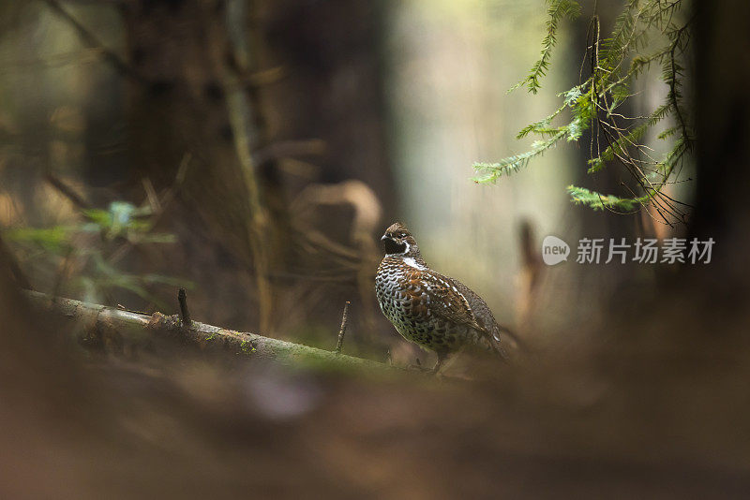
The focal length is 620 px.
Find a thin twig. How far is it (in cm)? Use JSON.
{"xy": [342, 329], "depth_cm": 123.3}
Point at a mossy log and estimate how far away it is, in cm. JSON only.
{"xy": [176, 333], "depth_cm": 133.9}
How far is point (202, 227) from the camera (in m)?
1.73
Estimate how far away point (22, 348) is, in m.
0.66
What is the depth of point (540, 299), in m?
1.31
